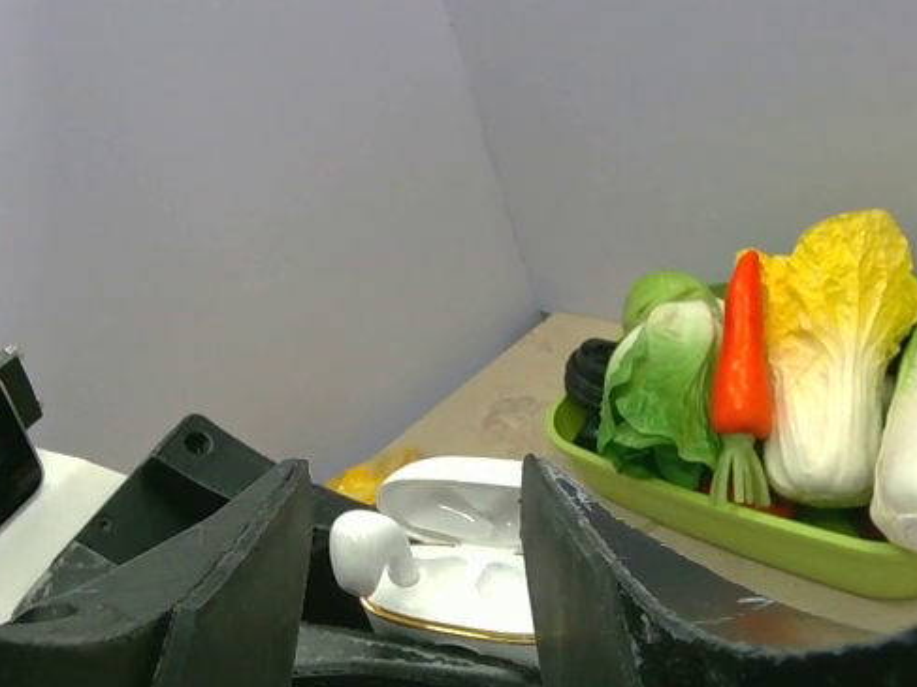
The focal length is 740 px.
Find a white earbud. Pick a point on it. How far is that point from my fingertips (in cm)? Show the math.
Where the fingertips would meet: pixel (412, 473), depth: about 14.9 cm
White earbud: pixel (370, 543), depth: about 16.1 cm
Ahead = object depth - fingertip depth = 16.1 - 14.9 = 1.2 cm
Right of the fingertips: about -0.9 cm
Down from the fingertips: about 1.7 cm
Straight-line distance = sqrt(ahead^2 + right^2 + down^2) = sqrt(1.2^2 + (-0.9)^2 + 1.7^2) = 2.3 cm
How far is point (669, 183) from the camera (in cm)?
75.5
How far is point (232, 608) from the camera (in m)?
0.086
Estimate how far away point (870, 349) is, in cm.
51.1
